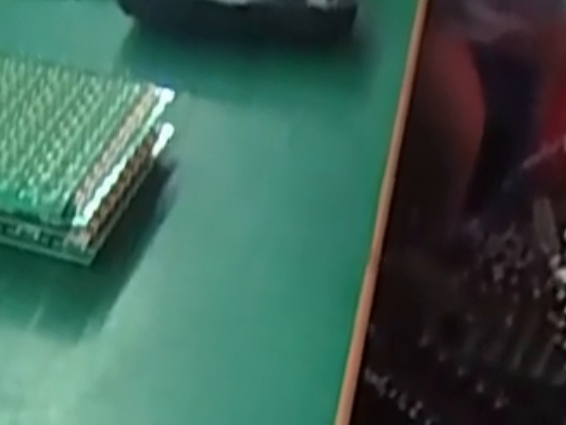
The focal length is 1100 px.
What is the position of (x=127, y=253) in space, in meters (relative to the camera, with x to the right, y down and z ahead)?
(-0.057, 0.015, 0.405)

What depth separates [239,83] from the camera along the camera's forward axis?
0.499 metres

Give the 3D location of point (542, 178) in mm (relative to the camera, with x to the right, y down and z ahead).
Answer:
(251, -33, 1062)

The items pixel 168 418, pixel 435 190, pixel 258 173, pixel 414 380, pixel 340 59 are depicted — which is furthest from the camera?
pixel 435 190

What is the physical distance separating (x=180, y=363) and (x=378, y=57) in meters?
0.207

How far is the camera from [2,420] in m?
0.345

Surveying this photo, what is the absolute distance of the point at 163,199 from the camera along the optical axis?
0.428 metres

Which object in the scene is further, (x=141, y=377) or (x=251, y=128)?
(x=251, y=128)

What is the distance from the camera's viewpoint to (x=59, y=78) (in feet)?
1.405

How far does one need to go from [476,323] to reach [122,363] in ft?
1.700

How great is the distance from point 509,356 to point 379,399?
0.105 m

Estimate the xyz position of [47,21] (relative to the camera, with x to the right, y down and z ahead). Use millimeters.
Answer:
(-112, -91, 527)

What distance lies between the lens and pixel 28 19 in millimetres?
527

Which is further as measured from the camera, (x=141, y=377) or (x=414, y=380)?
(x=414, y=380)

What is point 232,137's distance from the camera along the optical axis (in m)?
0.465

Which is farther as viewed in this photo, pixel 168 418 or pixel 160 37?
pixel 160 37

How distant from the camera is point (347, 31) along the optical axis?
1.703 ft

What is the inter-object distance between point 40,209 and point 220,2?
0.191 m

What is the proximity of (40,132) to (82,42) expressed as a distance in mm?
134

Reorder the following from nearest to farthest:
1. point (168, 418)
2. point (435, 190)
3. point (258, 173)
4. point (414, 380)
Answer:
point (168, 418)
point (258, 173)
point (414, 380)
point (435, 190)

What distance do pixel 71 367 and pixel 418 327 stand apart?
51.9 centimetres

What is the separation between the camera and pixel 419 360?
85.1cm

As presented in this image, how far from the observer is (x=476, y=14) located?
1.174m
